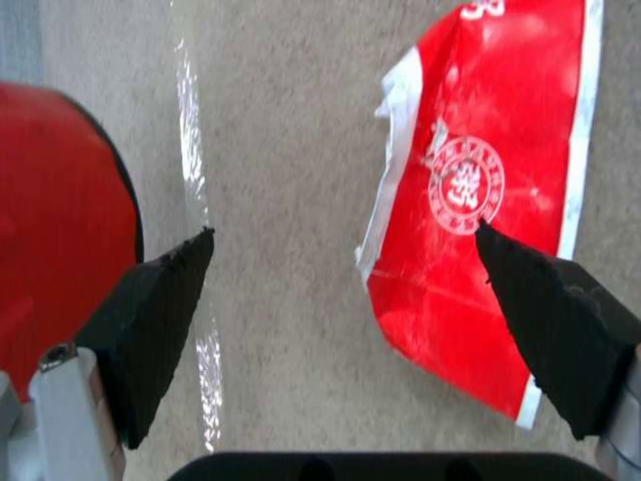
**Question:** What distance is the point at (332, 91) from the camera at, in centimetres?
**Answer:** 24.0 cm

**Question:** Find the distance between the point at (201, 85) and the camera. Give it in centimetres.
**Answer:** 34.0 cm

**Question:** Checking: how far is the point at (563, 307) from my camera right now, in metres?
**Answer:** 0.081 m

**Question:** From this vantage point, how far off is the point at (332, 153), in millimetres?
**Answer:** 241 mm

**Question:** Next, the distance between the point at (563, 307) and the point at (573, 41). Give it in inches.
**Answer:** 4.4 in

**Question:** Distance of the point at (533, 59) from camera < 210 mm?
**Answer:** yes

